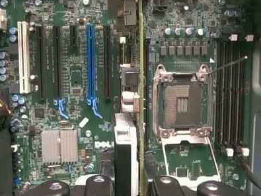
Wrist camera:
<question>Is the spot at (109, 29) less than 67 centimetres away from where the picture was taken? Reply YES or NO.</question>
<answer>YES</answer>
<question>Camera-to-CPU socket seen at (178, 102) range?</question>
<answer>34 centimetres</answer>
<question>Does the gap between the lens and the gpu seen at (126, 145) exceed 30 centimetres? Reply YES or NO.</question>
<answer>NO</answer>
